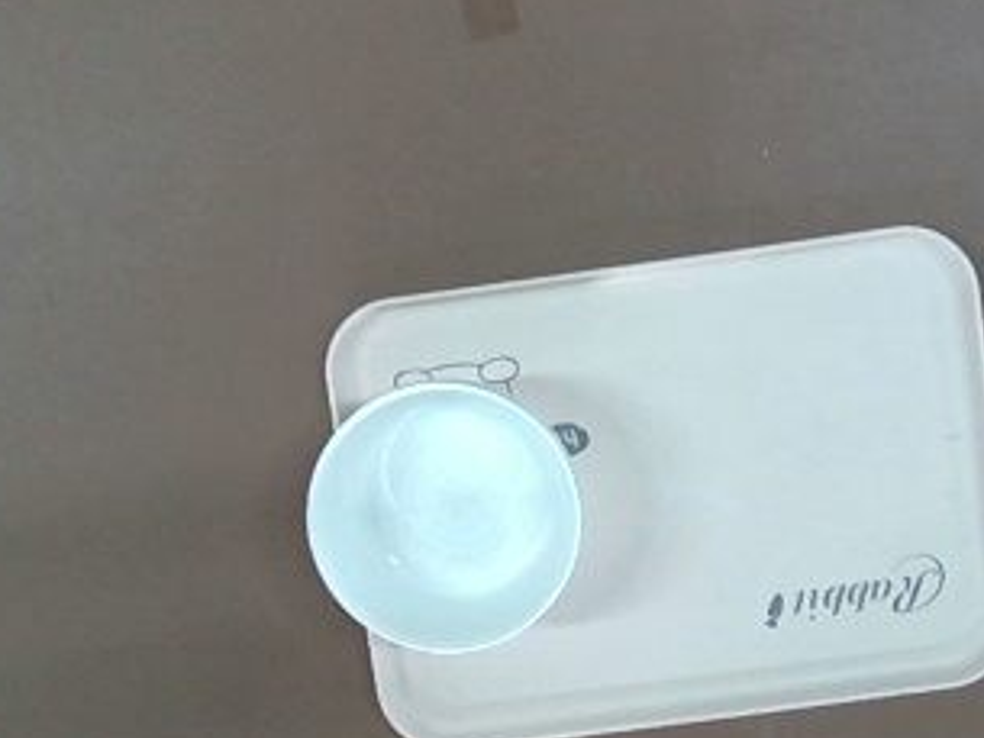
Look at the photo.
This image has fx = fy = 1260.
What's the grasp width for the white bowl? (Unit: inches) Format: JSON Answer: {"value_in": 4.6}
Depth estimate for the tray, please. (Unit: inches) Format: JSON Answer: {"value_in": 22.9}
